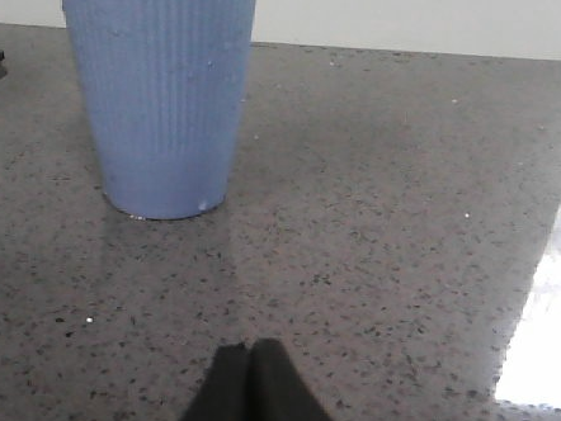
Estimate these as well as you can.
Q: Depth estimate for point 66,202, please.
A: Maybe 28.5 cm.
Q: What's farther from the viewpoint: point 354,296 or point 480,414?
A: The more distant is point 354,296.
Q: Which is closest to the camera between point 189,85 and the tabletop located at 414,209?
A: Point 189,85, it seems.
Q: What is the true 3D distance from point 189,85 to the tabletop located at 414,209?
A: The distance is about 12.6 cm.
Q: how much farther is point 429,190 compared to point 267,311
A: 9.3 cm more distance.
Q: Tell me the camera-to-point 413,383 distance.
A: Around 19.9 cm.
